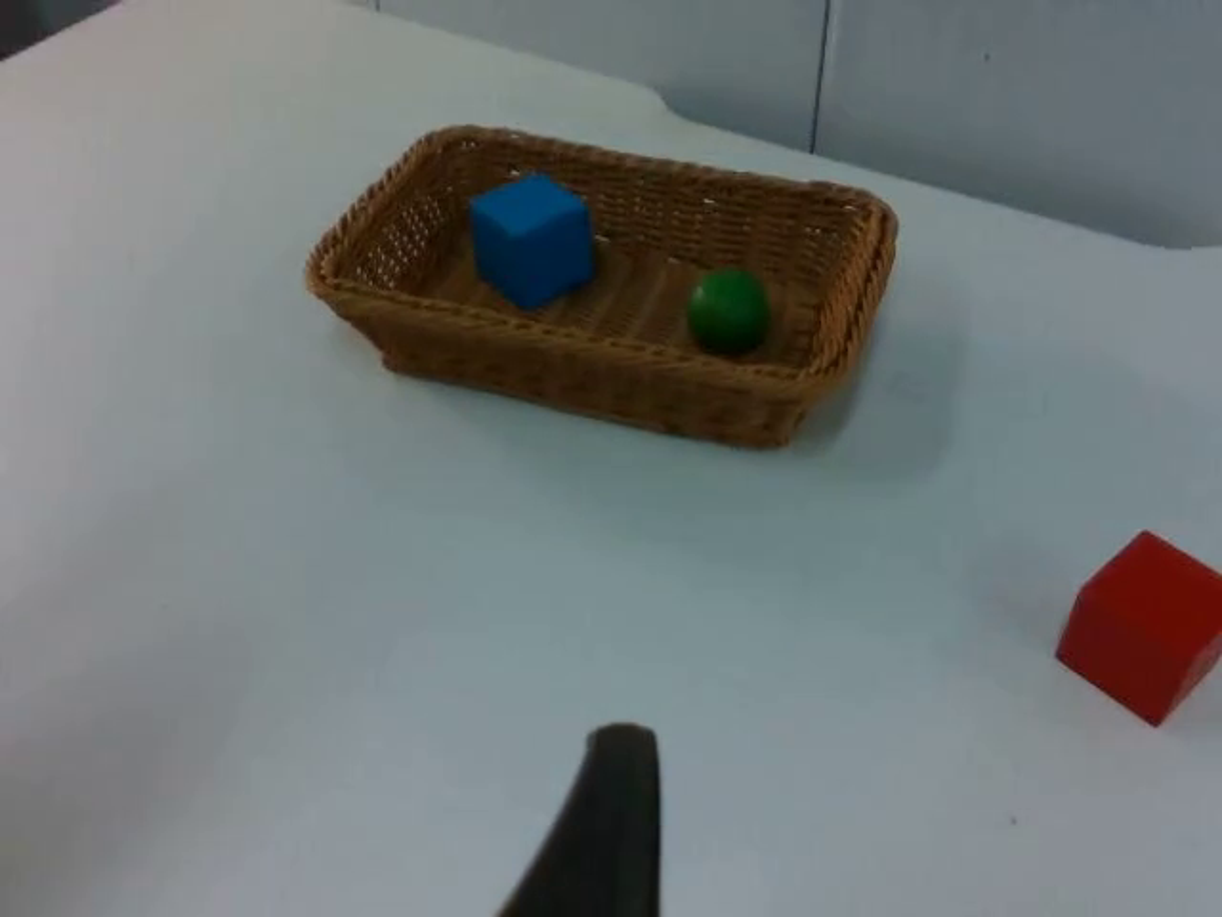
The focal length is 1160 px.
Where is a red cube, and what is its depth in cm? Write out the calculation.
Position in the image: (1144, 623)
Opposite edges: (1103, 690), (1195, 559)
Size in pixels = √((1195 − 1103)² + (690 − 559)²) = 160 px
Physical size ≈ 6.6 cm
Distance from the camera = focal length × physical size ÷ size in pixels = 1160 × 6.6 ÷ 160 = 47.9 cm
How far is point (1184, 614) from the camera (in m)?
0.463
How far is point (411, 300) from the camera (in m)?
0.601
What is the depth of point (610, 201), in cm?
71.5
